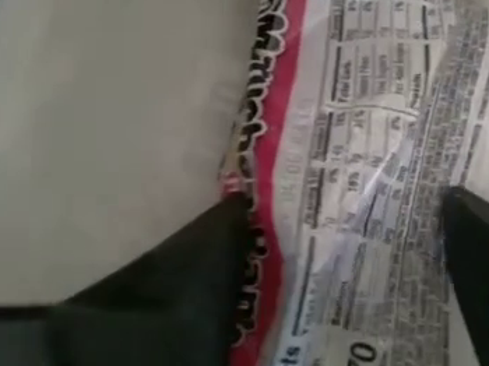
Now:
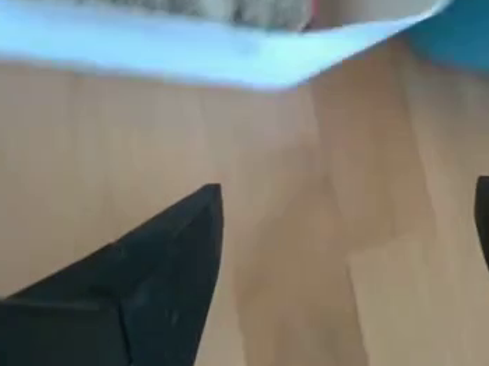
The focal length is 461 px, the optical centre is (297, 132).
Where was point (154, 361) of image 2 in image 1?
on the gripper
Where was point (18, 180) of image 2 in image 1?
out of view
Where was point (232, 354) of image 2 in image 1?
out of view
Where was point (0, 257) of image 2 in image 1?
out of view
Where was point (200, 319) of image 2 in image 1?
on the gripper
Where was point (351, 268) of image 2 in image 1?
out of view
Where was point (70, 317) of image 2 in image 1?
on the gripper
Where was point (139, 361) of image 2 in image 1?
on the gripper
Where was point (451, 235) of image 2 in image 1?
out of view
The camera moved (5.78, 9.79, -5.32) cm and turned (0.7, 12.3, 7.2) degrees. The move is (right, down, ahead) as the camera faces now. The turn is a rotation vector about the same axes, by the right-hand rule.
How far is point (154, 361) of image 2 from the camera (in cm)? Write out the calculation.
In image 1: it moves with the camera, so can't triangulate
Depth by eye ≈ 6.7 cm
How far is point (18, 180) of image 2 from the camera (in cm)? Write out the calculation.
In image 1: out of view, so can't triangulate
Depth by eye ≈ 14.4 cm
